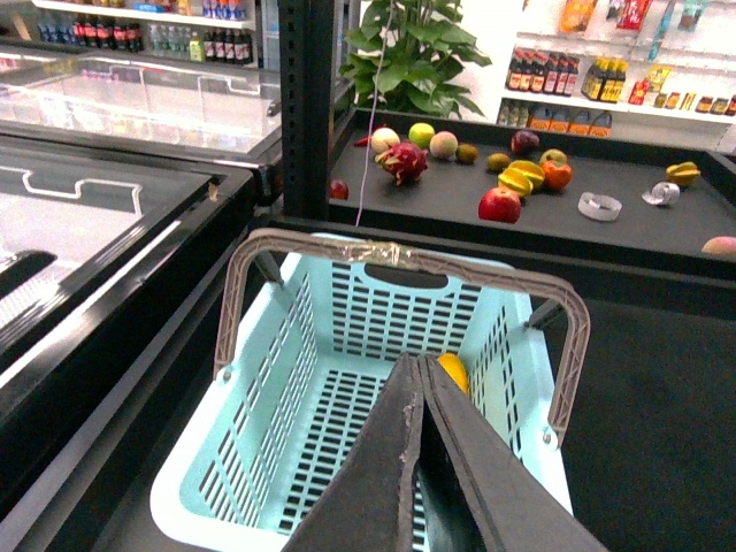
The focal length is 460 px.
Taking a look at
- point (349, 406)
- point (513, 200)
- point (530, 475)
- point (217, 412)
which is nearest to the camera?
point (530, 475)

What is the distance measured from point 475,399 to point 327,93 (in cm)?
56.2

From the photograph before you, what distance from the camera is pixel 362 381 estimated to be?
0.674m

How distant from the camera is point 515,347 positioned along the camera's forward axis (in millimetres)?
483

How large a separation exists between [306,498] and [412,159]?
937 mm

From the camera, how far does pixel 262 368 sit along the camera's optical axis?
0.463m

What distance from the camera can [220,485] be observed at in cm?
38.8

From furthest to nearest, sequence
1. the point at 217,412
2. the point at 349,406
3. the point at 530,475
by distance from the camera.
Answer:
the point at 349,406
the point at 217,412
the point at 530,475

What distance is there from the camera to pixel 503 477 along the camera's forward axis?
64 millimetres

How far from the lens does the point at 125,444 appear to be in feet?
1.565

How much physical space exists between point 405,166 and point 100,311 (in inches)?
34.89

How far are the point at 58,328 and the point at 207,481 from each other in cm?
27.6

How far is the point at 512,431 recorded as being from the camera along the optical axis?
43.1 cm

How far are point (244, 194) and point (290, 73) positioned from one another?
22.4cm

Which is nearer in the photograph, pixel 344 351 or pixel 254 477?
pixel 254 477

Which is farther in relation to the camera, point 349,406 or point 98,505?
point 349,406

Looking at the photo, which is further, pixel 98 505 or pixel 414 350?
pixel 414 350

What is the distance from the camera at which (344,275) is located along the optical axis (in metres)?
0.627

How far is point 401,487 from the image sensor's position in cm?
6.3

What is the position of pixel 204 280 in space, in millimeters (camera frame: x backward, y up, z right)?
(-741, 4, -264)

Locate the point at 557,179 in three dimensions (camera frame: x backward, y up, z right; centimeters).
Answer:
(-130.9, 29.3, 54.2)

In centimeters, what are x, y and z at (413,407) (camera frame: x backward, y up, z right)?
(-7.9, -2.1, 0.8)

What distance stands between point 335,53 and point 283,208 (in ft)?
0.997
